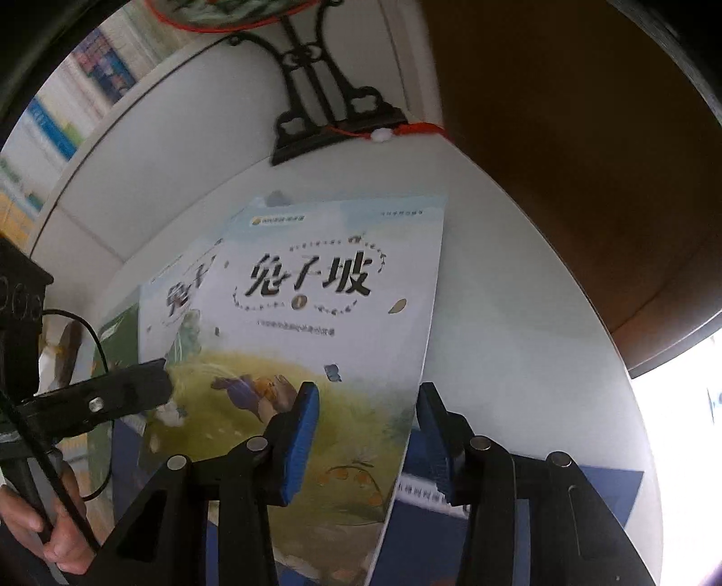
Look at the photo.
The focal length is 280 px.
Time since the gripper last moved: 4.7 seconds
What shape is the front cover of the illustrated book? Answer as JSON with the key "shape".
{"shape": "rectangle"}

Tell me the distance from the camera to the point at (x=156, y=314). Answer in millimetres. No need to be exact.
In this image, the depth of the point at (x=156, y=314) is roughly 195mm.

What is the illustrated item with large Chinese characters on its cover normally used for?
It is normally used for reading.

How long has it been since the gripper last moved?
It has been 4.7 seconds since the gripper last moved.

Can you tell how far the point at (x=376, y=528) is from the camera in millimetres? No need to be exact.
The point at (x=376, y=528) appears at a camera distance of 89mm.

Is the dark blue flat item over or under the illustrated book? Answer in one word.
Under

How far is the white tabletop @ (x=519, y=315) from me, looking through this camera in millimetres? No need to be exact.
The range from the camera to the white tabletop @ (x=519, y=315) is 126mm.

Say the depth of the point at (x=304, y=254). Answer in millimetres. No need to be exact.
From the viewpoint of this photo, the point at (x=304, y=254) is 162mm away.

